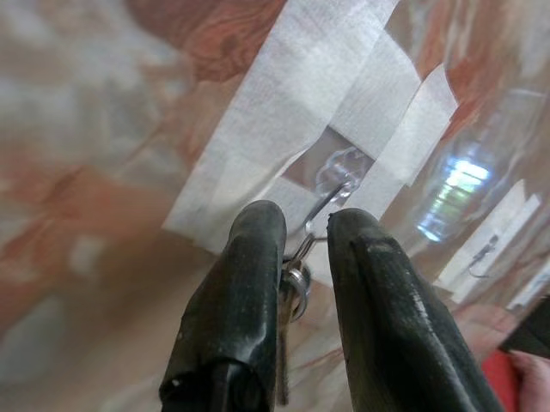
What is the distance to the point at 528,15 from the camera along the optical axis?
0.145m

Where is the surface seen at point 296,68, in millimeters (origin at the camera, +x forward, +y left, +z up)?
(101, -6, 39)

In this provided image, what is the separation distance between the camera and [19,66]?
6.8 centimetres

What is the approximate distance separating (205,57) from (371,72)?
2.27 inches

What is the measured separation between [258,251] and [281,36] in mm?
59

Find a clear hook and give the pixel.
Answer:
[339, 172]

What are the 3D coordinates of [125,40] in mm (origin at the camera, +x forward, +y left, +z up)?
(76, 33, 35)

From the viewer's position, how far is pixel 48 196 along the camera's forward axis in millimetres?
84

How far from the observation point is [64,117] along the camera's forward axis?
0.077 metres

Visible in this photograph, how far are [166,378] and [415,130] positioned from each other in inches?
5.04

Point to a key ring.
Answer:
[296,278]

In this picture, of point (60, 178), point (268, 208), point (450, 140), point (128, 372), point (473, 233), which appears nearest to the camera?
point (60, 178)

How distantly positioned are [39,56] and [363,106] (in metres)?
0.093

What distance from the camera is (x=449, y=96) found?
146mm

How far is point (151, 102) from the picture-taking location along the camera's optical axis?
86mm

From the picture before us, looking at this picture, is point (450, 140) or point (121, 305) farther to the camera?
point (450, 140)

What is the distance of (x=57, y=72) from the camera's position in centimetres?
7.2

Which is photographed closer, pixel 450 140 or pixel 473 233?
pixel 450 140

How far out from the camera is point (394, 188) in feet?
0.517
